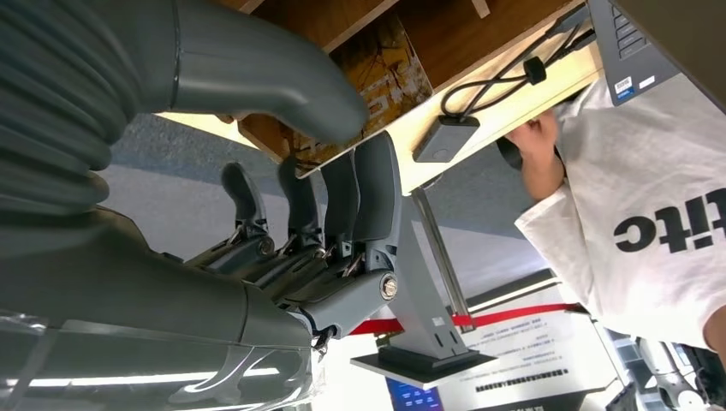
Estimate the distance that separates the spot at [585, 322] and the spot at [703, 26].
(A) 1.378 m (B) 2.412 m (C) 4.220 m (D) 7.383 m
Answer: (D) 7.383 m
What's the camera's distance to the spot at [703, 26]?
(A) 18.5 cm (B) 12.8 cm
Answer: (A) 18.5 cm
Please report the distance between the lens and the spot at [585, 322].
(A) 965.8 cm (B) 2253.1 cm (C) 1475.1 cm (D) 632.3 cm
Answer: (D) 632.3 cm
